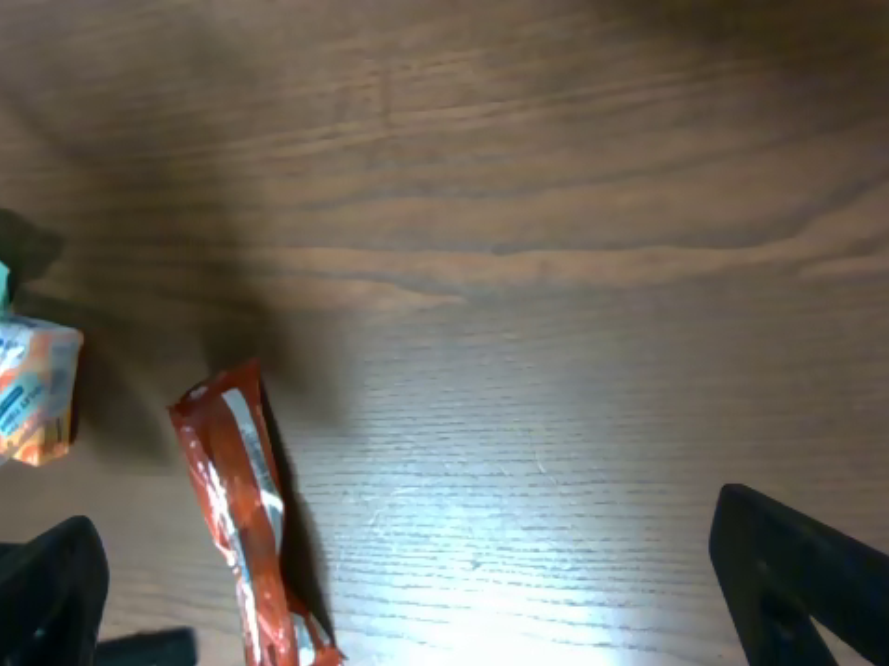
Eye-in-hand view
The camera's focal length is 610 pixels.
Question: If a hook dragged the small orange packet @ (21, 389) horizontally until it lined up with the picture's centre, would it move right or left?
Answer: Right

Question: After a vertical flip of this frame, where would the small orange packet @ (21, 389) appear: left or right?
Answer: Left

